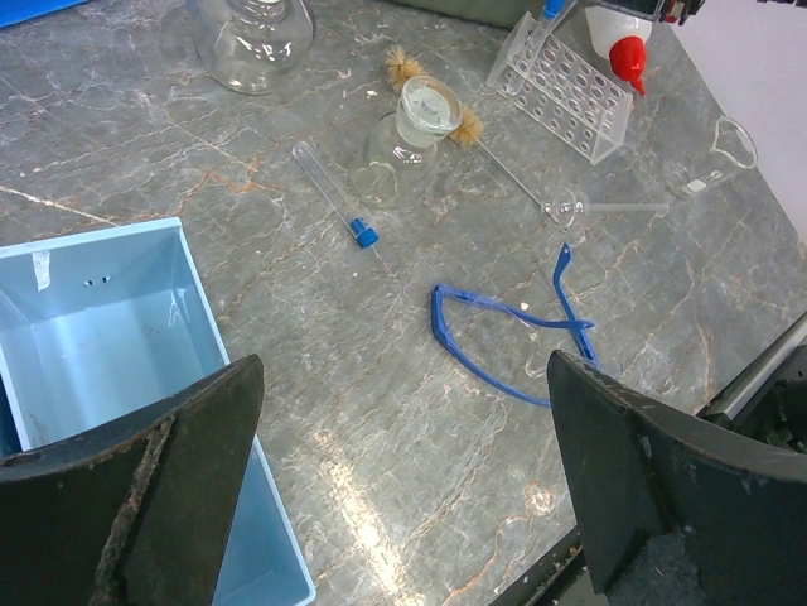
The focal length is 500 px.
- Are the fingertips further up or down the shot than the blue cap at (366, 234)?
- down
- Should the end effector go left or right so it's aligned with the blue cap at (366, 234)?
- left
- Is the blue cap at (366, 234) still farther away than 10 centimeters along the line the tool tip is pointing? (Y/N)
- Y
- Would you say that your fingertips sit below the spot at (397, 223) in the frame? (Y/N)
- Y
